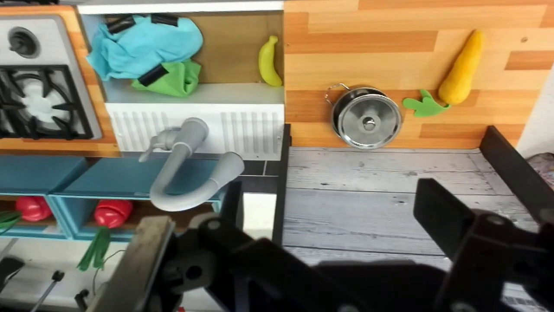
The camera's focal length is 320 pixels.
| more remote of the surface at (520, 225) and the surface at (413, 125) | surface at (413, 125) |
| straight-line distance the surface at (83, 111) to the surface at (520, 225) (m) | 0.728 |
| the surface at (190, 267) distance from lens (m) | 0.112 |
| farther target (the surface at (510, 174), the surface at (165, 102)) | surface at (165, 102) |
| lens-to-surface at (83, 111) distance (m) | 0.599 |
